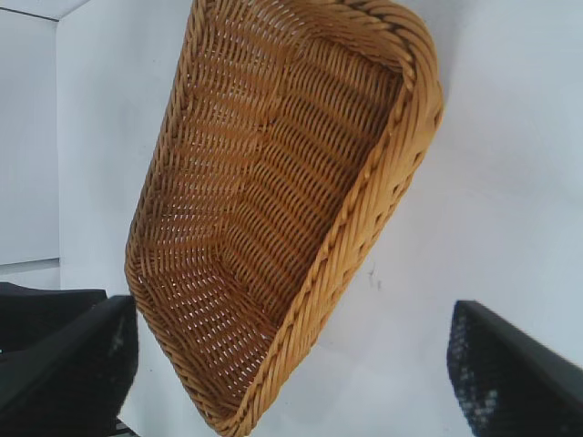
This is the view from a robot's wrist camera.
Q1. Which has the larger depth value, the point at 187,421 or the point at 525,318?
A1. It's the point at 187,421.

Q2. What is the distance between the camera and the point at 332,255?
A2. Estimated at 9.6 inches.

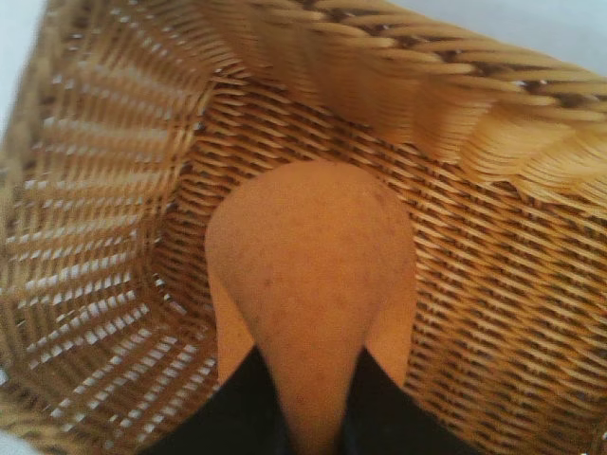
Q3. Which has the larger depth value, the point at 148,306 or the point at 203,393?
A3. It's the point at 148,306.

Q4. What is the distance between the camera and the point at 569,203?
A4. Estimated at 7.9 inches.

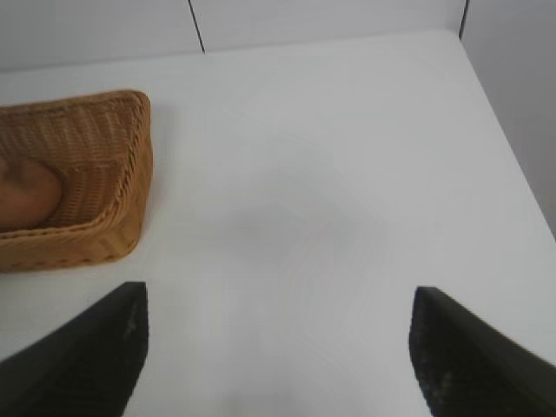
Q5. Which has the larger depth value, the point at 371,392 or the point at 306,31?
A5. It's the point at 306,31.

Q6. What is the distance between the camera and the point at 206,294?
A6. Estimated at 15.7 inches.

